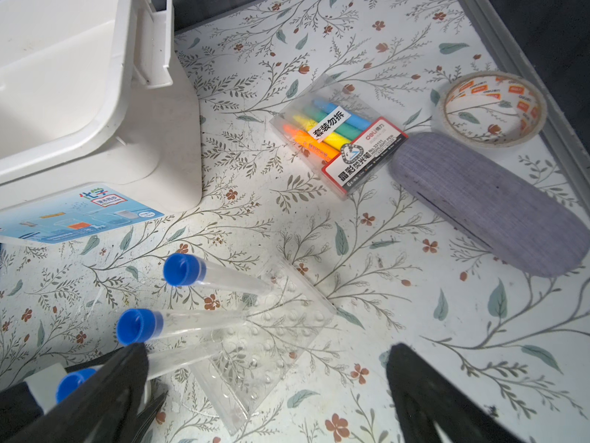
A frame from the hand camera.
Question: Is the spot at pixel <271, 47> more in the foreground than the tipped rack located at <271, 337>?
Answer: no

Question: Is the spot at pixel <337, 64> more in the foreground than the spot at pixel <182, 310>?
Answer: no

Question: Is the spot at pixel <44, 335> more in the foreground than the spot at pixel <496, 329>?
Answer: no

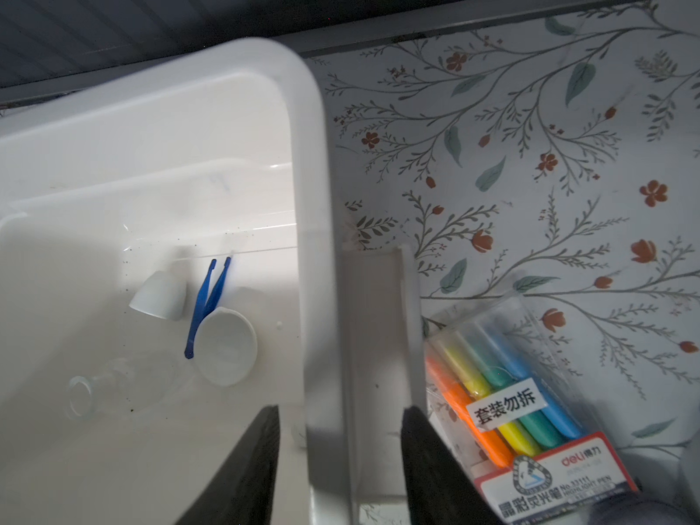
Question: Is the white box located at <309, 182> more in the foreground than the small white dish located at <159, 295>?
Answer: yes

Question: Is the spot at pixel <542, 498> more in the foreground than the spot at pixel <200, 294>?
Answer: yes

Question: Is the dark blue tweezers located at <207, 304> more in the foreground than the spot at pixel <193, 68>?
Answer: no

